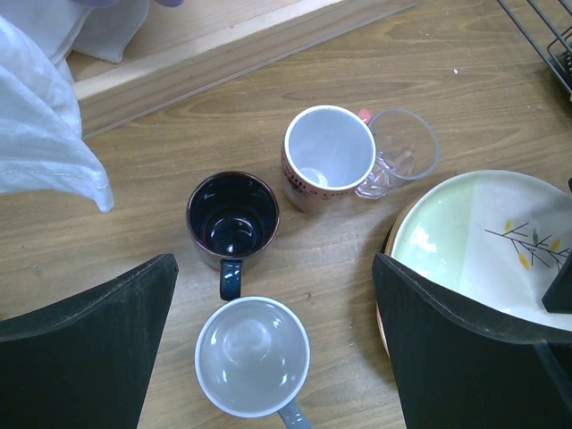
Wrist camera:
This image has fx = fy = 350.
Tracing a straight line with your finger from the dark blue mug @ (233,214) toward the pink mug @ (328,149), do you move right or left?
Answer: Right.
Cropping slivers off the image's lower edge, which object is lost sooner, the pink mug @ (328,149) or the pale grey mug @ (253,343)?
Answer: The pale grey mug.
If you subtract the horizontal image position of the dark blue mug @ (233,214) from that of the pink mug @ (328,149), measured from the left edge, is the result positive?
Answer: Yes.
